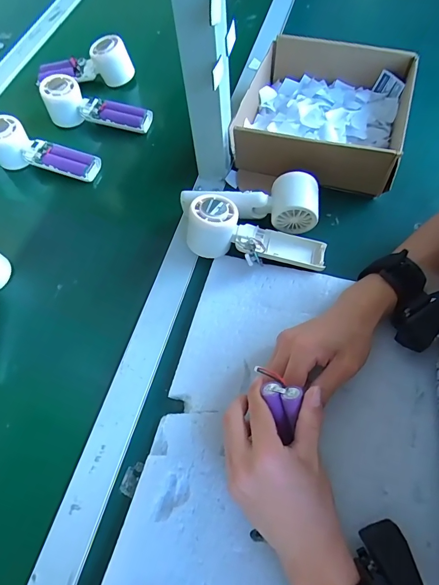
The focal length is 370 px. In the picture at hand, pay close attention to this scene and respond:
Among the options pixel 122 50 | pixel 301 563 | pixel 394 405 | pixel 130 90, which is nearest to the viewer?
pixel 301 563

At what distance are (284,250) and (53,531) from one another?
1.217ft

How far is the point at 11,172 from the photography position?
566 millimetres

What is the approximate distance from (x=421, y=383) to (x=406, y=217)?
224 millimetres

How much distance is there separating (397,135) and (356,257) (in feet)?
0.63

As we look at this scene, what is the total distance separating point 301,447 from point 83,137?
0.59 metres

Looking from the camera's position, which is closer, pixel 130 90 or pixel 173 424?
pixel 173 424

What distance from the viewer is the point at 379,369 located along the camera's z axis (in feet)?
1.22

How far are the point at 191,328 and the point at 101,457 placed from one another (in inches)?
6.09

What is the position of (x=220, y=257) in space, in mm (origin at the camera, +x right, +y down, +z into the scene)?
(1, -42, 447)

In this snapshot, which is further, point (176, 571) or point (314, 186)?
point (314, 186)

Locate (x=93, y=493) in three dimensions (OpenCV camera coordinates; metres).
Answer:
(-0.119, 0.189, 0.349)

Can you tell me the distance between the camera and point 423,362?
367mm

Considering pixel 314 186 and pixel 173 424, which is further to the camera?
pixel 314 186

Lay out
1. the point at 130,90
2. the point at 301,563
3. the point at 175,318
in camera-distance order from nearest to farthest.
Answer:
the point at 301,563 → the point at 175,318 → the point at 130,90

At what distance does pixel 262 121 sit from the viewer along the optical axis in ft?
1.76

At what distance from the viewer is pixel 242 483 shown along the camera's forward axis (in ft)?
0.89

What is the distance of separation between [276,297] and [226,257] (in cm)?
7.9

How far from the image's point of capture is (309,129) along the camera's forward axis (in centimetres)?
49.9

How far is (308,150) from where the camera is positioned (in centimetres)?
44.9

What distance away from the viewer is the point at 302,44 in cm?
54.8

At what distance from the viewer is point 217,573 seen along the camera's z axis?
0.31 m

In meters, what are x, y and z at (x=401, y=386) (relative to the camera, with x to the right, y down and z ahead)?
(0.178, 0.092, 0.364)
